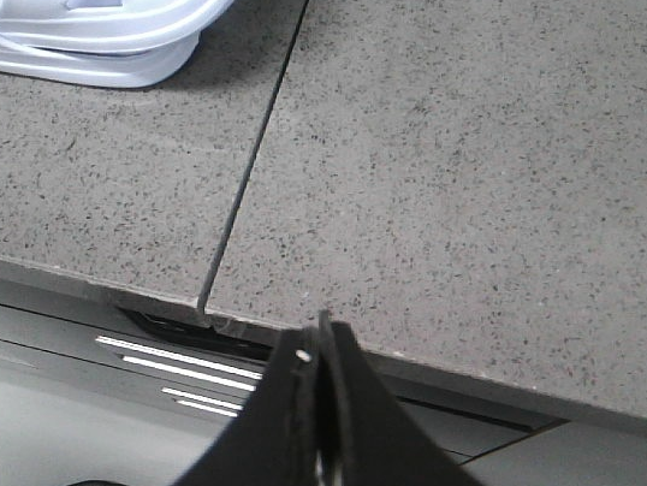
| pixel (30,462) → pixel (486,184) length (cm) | 107.4 |
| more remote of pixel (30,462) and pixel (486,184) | pixel (30,462) |
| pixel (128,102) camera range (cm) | 34.3 |
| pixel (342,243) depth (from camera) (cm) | 30.4 |
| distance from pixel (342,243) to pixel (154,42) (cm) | 14.2 |
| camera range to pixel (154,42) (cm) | 30.0 |
